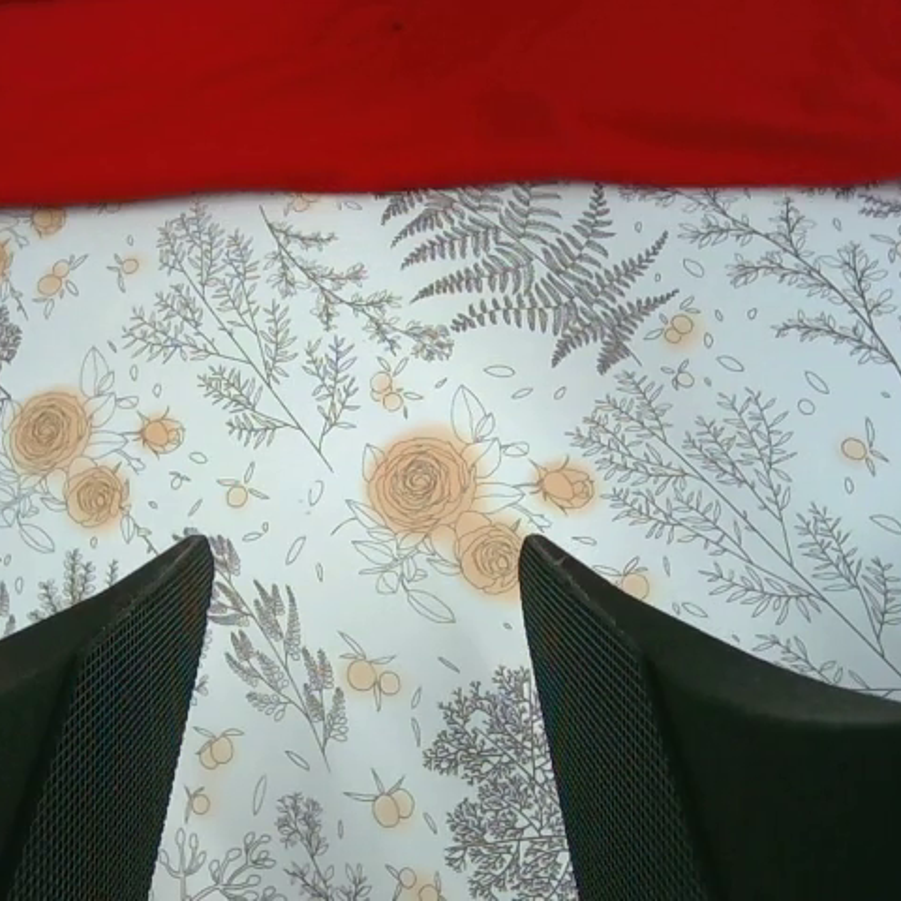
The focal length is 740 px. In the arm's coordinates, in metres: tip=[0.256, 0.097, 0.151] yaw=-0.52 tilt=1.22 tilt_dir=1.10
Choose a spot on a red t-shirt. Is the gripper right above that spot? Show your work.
Red t-shirt: pixel (370, 94)
Spot straight below the gripper: (423, 632)
Error right in the picture ≈ -0.018 m
Error up in the picture ≈ 0.253 m
Picture right, in the arm's axes = (cos(yaw), sin(yaw)) = (cos(-0.52), sin(-0.52)) = (0.868, -0.497)
Picture up, in the arm's axes = (-sin(yaw), cos(yaw)) = (0.497, 0.868)
Move = error right * picture right + error up * picture up = -0.018 * (0.868, -0.497) + 0.253 * (0.497, 0.868) = (0.110, 0.229) m
Target = tip + move = (0.256, 0.097) + (0.110, 0.229) = (0.366, 0.326) m
Length of the move = sqrt(0.110^2 + 0.229^2) = 0.254 m
Lined up (within 0.02 m)? 0.254 >= 0.02, so no
